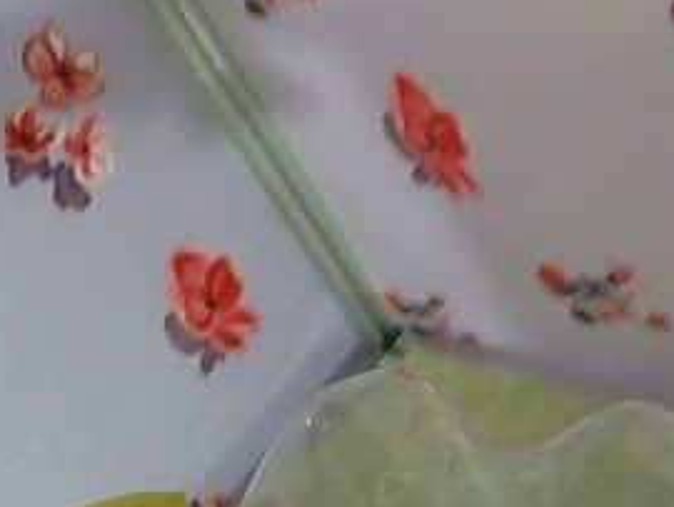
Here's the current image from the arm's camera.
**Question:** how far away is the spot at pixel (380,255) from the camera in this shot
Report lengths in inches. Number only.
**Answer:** 36.0

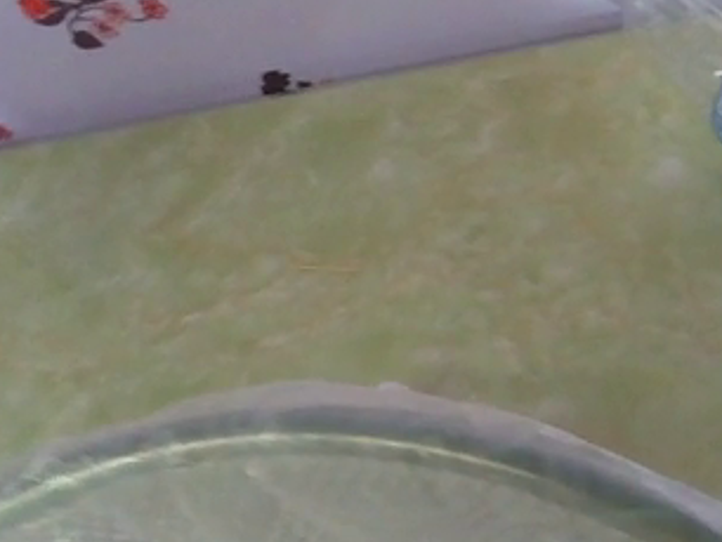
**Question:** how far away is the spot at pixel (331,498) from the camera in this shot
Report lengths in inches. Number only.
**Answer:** 5.8

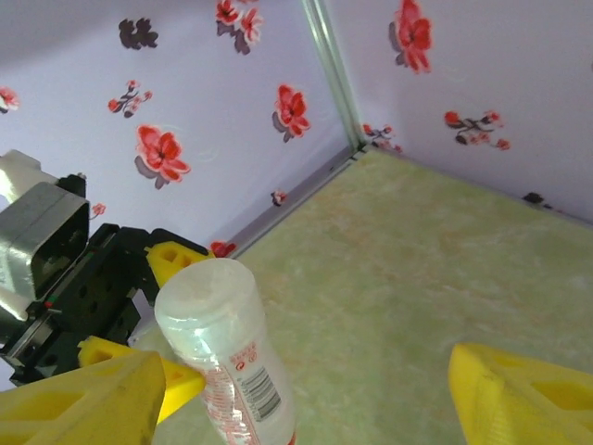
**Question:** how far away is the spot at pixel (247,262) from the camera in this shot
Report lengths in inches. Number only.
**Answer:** 27.3

